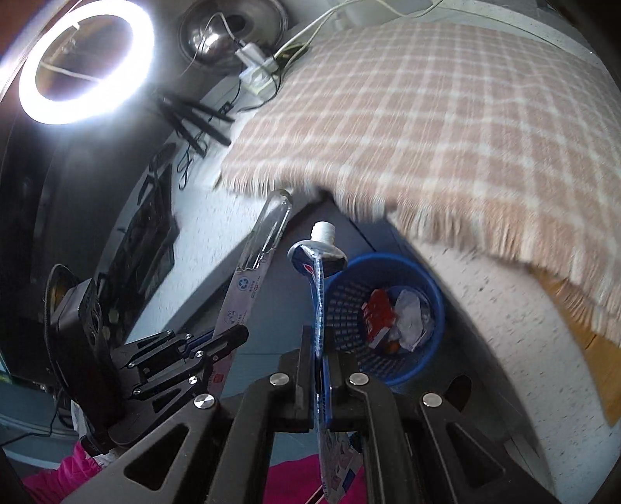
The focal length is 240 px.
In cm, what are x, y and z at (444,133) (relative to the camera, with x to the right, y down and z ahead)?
(12.0, -12.4, 17.0)

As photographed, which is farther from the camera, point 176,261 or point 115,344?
point 115,344

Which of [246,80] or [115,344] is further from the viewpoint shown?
[115,344]

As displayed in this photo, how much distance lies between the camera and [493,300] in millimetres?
132

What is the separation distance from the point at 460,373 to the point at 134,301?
104.2cm

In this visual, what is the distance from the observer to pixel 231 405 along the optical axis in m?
0.070

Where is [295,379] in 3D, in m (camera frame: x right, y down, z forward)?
(-0.007, 0.041, 0.084)

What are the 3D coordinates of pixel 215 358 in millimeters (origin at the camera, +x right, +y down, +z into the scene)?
(-77, 71, 171)

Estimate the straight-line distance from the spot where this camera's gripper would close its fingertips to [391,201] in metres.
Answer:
0.120

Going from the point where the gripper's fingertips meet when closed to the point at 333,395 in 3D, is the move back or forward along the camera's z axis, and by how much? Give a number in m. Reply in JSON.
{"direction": "back", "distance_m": 0.055}

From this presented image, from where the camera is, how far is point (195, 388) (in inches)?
5.29

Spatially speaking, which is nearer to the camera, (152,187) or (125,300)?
(125,300)

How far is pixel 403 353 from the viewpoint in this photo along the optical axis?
56.7 cm

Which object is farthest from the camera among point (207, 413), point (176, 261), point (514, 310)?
point (176, 261)

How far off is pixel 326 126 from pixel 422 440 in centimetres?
29.7

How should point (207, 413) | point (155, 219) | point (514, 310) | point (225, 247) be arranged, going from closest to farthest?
1. point (207, 413)
2. point (514, 310)
3. point (225, 247)
4. point (155, 219)

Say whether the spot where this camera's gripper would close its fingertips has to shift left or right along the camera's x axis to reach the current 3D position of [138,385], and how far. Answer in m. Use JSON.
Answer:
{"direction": "left", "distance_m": 0.132}

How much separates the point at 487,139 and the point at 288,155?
0.209m

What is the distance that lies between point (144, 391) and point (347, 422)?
0.484 feet

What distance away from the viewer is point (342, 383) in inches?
3.08

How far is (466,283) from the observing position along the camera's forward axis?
146 millimetres

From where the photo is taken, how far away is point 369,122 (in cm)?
21.9

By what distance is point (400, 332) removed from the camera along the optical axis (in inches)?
19.17

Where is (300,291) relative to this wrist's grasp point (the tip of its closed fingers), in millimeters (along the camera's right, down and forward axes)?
(-25, 7, 346)

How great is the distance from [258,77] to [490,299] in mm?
491

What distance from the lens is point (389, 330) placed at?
498mm

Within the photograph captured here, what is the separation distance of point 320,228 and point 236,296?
0.101 m
